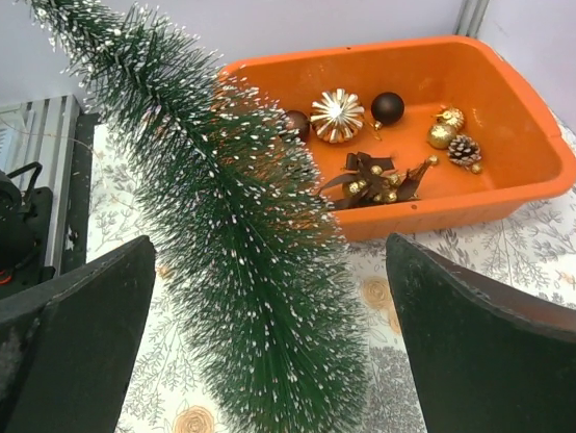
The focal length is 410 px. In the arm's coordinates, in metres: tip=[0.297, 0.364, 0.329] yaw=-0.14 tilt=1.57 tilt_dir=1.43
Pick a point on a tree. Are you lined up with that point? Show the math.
Tree: at (252, 246)
Spot straight below the gripper: (274, 311)
Error right in the image: about -0.008 m
Error up in the image: about 0.016 m
Image right, in the arm's axes = (cos(yaw), sin(yaw)) = (cos(-0.14), sin(-0.14)) = (0.990, -0.140)
Image up, in the arm's axes = (-sin(yaw), cos(yaw)) = (0.140, 0.990)
Move = error right * image right + error up * image up = -0.008 * (0.990, -0.140) + 0.016 * (0.140, 0.990) = (-0.006, 0.017) m
New position = tip + move = (0.297, 0.364) + (-0.006, 0.017) = (0.291, 0.381) m
Length of the move = sqrt((-0.006)^2 + 0.017^2) = 0.018 m
Lined up (within 0.02 m)? 0.018 < 0.02, so yes
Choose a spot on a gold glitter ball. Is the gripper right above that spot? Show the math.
Gold glitter ball: at (337, 116)
Spot straight below the gripper: (274, 311)
Error right in the image: about 0.082 m
Error up in the image: about 0.345 m
Image right, in the arm's axes = (cos(yaw), sin(yaw)) = (cos(-0.14), sin(-0.14)) = (0.990, -0.140)
Image up, in the arm's axes = (-sin(yaw), cos(yaw)) = (0.140, 0.990)
Move = error right * image right + error up * image up = 0.082 * (0.990, -0.140) + 0.345 * (0.140, 0.990) = (0.129, 0.330) m
New position = tip + move = (0.297, 0.364) + (0.129, 0.330) = (0.426, 0.694) m
Length of the move = sqrt(0.129^2 + 0.330^2) = 0.354 m
Lined up (within 0.02 m)? 0.354 >= 0.02, so no
